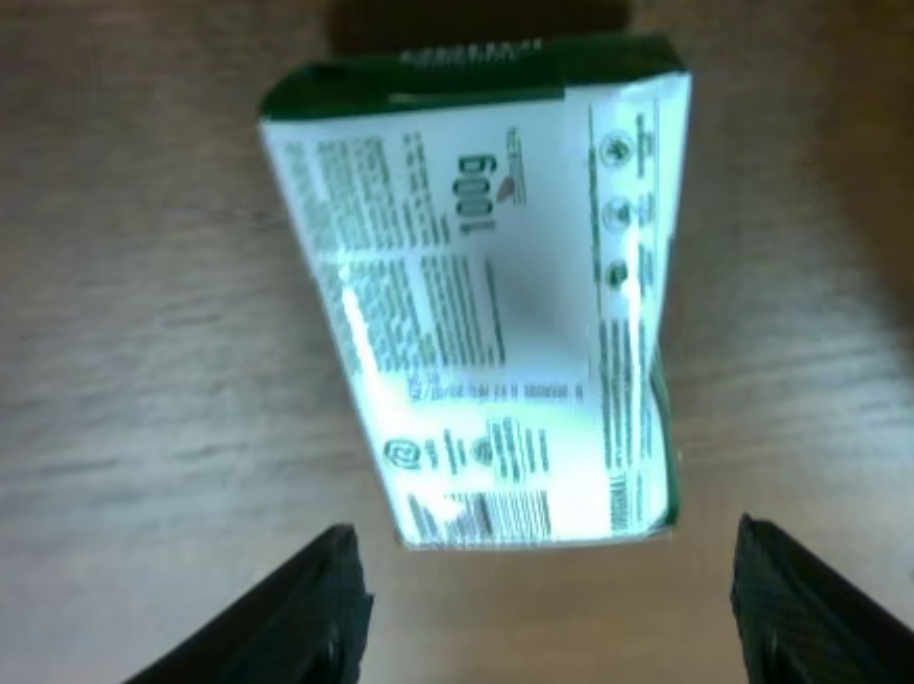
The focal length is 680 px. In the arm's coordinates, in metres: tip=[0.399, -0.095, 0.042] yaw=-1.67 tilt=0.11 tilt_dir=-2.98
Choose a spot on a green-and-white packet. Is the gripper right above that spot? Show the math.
Green-and-white packet: at (483, 318)
Spot straight below the gripper: (548, 448)
Gap right in the picture ≈ -0.010 m
Gap up in the picture ≈ 0.026 m
Picture right, in the arm's axes = (cos(yaw), sin(yaw)) = (cos(-1.67), sin(-1.67)) = (-0.099, -0.995)
Picture up, in the arm's axes = (-sin(yaw), cos(yaw)) = (0.995, -0.099)
Move = gap right * picture right + gap up * picture up = -0.010 * (-0.099, -0.995) + 0.026 * (0.995, -0.099) = (0.027, 0.007) m
New position = tip + move = (0.399, -0.095) + (0.027, 0.007) = (0.426, -0.088) m
Distance to move = sqrt(0.027^2 + 0.007^2) = 0.028 m
Lined up (within 0.02 m)? 0.028 >= 0.02, so no
